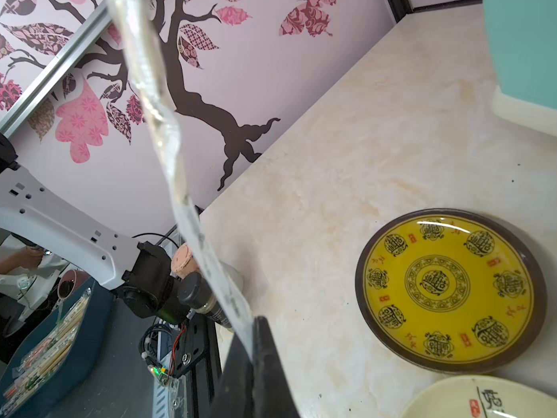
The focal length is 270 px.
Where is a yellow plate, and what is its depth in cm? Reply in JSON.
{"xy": [452, 293], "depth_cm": 25.1}
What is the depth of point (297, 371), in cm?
30.3
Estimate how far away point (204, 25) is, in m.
0.610
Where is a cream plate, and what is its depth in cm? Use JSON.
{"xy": [466, 401], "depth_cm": 20.0}
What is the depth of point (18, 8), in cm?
51.2
